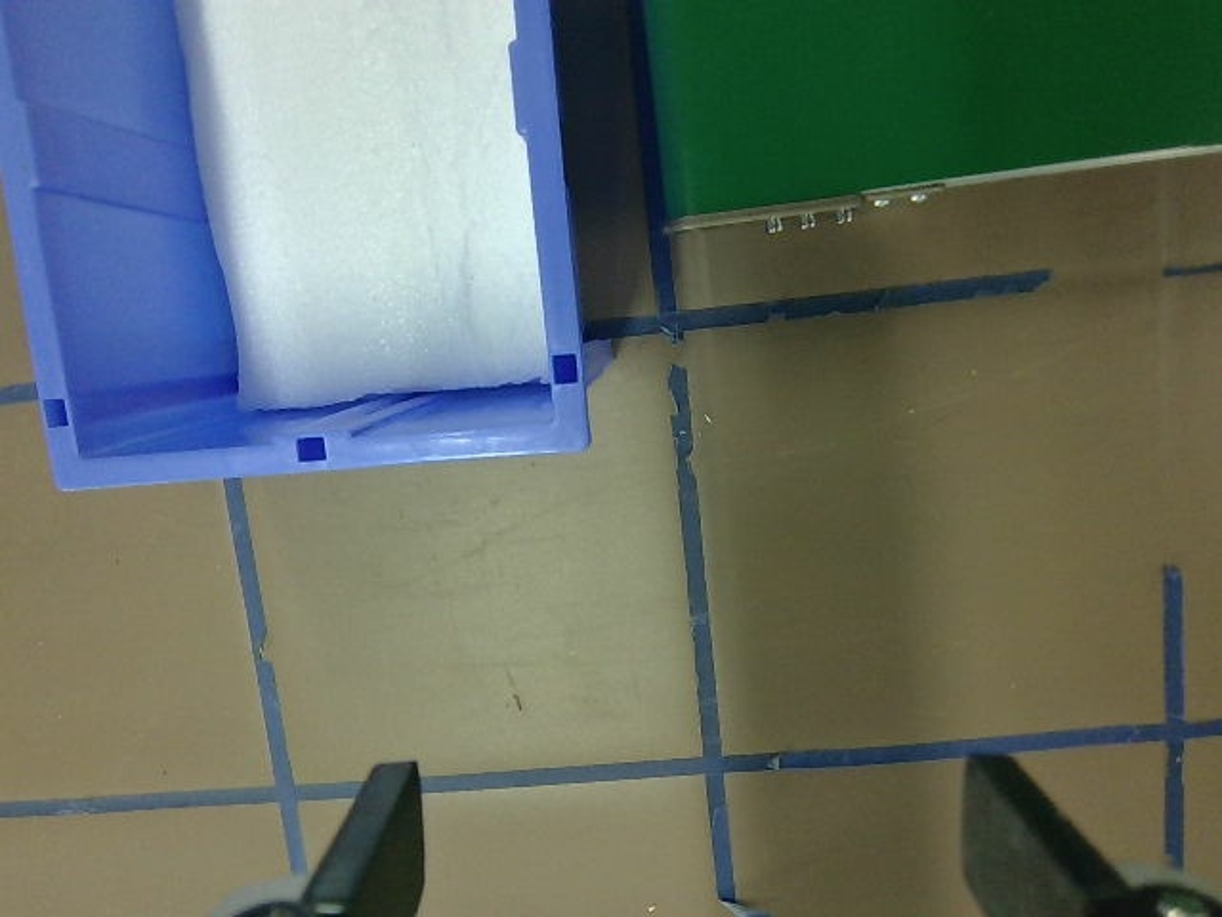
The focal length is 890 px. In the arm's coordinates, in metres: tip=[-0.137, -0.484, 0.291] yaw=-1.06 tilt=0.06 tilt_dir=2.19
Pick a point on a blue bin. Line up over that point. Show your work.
Blue bin: pixel (128, 319)
Where the gripper would land: (678, 503)
Offset right in the picture ~ -0.222 m
Offset up in the picture ~ 0.096 m
Picture right, in the arm's axes = (cos(yaw), sin(yaw)) = (cos(-1.06), sin(-1.06)) = (0.489, -0.872)
Picture up, in the arm's axes = (-sin(yaw), cos(yaw)) = (0.872, 0.489)
Move = offset right * picture right + offset up * picture up = -0.222 * (0.489, -0.872) + 0.096 * (0.872, 0.489) = (-0.025, 0.241) m
New position = tip + move = (-0.137, -0.484) + (-0.025, 0.241) = (-0.162, -0.243) m
Distance to move = sqrt((-0.025)**2 + 0.241**2) = 0.242 m
Lined up before the move (within 0.02 m)? 0.242 >= 0.02, so no
